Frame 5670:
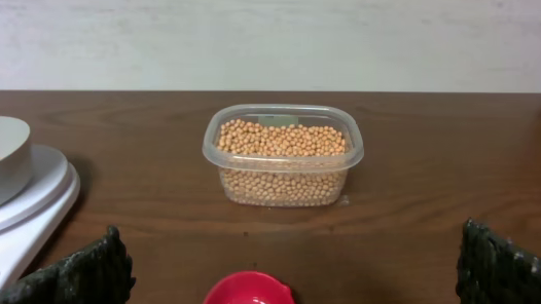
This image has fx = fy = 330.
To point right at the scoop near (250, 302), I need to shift 1.1 in to the left and 5.2 in down.
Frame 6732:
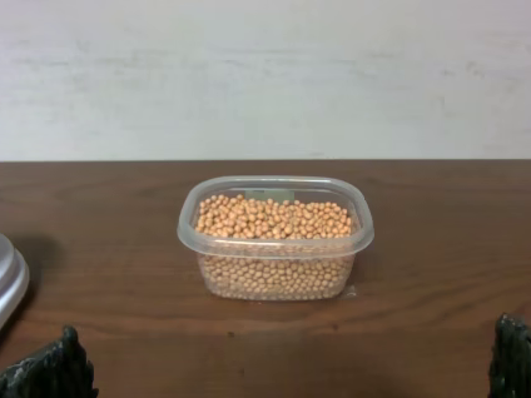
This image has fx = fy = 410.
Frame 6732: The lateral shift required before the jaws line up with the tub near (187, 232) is 2.9 in to the left.
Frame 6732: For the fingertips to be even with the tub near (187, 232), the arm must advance 8.4 in.
